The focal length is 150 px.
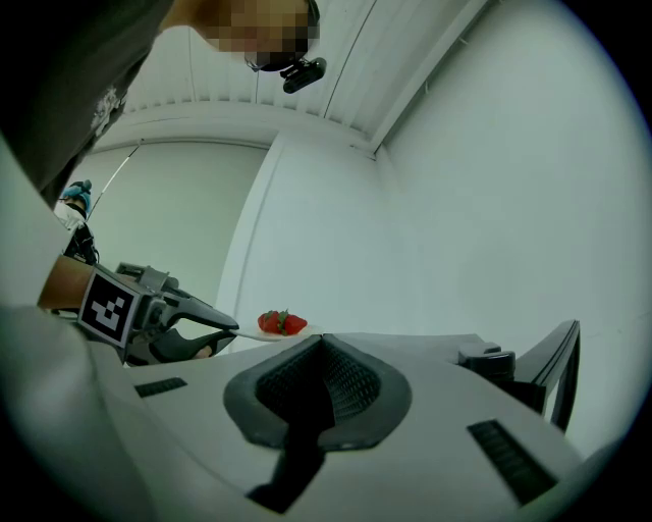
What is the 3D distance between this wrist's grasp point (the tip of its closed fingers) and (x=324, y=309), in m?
0.682

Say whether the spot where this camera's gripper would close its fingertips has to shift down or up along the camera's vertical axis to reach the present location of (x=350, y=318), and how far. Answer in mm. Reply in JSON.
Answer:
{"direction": "down", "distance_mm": 246}

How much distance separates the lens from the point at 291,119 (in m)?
1.197

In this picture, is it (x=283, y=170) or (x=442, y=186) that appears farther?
(x=283, y=170)

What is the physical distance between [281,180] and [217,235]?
0.598 metres

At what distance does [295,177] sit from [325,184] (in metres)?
0.223

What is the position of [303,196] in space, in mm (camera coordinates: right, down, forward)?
(-155, -441, 987)

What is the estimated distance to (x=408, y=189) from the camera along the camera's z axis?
102.8 centimetres

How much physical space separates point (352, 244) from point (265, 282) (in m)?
0.563

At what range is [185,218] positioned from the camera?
925mm

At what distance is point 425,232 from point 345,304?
0.654 m

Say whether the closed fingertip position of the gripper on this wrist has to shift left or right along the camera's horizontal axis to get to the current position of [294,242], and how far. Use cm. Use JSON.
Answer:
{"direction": "left", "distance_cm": 16.8}

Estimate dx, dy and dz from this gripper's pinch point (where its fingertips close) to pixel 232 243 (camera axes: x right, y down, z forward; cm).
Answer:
(-48.6, -15.2, 63.5)

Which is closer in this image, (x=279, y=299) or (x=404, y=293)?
(x=279, y=299)

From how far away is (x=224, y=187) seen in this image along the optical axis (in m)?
1.097

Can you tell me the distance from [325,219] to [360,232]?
24.6 centimetres

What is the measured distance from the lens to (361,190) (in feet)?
3.855

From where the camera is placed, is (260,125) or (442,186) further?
(260,125)

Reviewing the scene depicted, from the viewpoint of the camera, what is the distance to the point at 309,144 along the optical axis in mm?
1237

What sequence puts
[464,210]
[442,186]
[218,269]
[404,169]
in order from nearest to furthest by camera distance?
[464,210] → [442,186] → [218,269] → [404,169]

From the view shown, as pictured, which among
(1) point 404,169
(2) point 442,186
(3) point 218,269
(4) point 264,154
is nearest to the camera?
(2) point 442,186

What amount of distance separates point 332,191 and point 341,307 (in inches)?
32.07

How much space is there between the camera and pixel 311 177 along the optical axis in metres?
1.070

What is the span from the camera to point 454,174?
660 mm

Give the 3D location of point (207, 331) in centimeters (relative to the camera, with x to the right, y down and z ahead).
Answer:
(-70.1, 41.3, 73.3)

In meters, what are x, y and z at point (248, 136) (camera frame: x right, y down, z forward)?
(-0.814, -1.312, 1.246)

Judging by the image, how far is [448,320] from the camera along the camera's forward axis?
632 millimetres
